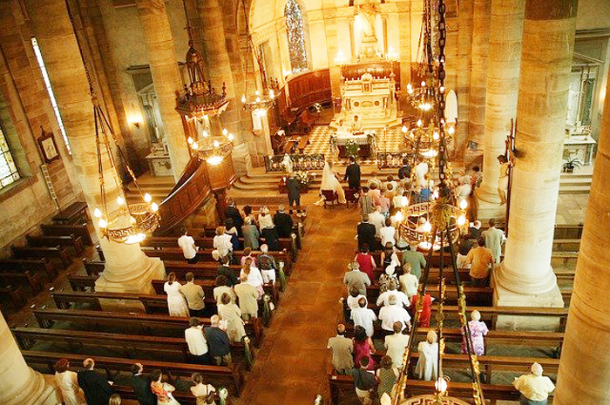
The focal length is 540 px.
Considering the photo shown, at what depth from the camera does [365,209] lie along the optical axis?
49.5 feet

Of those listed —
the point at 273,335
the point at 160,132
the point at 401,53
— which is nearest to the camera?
the point at 273,335

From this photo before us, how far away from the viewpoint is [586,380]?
19.1 ft

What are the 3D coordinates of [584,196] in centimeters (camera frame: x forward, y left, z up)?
(1675, -865, 19)

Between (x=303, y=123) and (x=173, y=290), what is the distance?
1735 cm

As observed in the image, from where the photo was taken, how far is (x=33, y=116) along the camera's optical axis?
61.8ft

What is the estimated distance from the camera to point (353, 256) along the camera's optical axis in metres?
14.9

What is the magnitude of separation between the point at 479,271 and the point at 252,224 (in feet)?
19.7

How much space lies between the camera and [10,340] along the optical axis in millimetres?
9117

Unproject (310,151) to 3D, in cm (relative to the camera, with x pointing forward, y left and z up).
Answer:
(2478, -26, 236)

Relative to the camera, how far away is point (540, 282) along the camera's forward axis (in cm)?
1066

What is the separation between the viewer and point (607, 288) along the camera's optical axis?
5.40 metres

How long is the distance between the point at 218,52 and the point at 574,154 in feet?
42.2

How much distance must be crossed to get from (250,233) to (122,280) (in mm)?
3360

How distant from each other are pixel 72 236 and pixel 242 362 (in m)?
9.24

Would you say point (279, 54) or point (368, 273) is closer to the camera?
point (368, 273)

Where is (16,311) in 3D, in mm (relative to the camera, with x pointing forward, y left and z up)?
(15195, 8117, -3061)

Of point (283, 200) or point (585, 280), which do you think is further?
point (283, 200)

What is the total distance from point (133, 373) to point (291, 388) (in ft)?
10.0

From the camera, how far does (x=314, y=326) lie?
12289 millimetres

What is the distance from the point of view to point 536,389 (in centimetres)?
822

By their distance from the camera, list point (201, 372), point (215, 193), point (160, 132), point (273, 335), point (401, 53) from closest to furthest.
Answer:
1. point (201, 372)
2. point (273, 335)
3. point (215, 193)
4. point (160, 132)
5. point (401, 53)

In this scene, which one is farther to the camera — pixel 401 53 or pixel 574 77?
pixel 401 53
